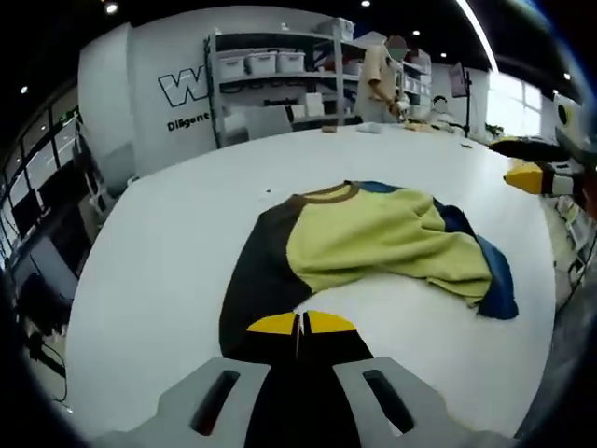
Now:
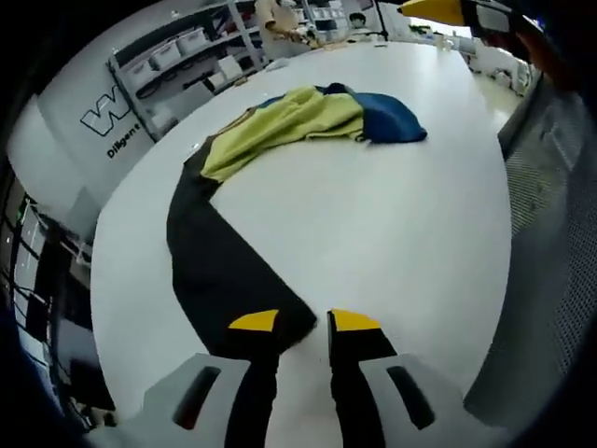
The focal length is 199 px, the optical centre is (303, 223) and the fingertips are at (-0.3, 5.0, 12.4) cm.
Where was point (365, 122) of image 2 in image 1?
[488, 292]
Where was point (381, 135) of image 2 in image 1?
[490, 309]
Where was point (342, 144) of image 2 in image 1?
[456, 304]
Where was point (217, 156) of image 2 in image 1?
[314, 245]
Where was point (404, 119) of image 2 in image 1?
[507, 289]
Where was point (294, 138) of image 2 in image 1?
[412, 274]
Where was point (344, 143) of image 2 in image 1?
[458, 304]
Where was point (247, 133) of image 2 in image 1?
[360, 235]
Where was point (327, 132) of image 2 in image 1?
[448, 284]
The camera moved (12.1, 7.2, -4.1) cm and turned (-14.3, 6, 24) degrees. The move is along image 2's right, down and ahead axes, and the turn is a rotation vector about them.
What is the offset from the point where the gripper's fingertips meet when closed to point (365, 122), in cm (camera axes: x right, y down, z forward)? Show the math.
Match in image 1: (488, 292)
Lens distortion: too large to triangulate
Depth by eye: about 20.1 cm
Right of the camera: about 7.2 cm
Down from the camera: about -11.7 cm
From the fingertips = (right, down, depth) - fingertips = (7.2, -11.7, 20.1) - (-0.3, 5.0, 12.4) = (7.5, -16.7, 7.7) cm
Between the fingers? no
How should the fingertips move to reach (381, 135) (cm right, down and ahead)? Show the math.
Match in image 1: (490, 309)
Lens distortion: too large to triangulate
Depth by eye: about 20.4 cm
Right of the camera: about 9.3 cm
Down from the camera: about -10.3 cm
From the fingertips = (right, down, depth) - fingertips = (9.3, -10.3, 20.4) - (-0.3, 5.0, 12.4) = (9.6, -15.3, 8.0) cm
Between the fingers? no
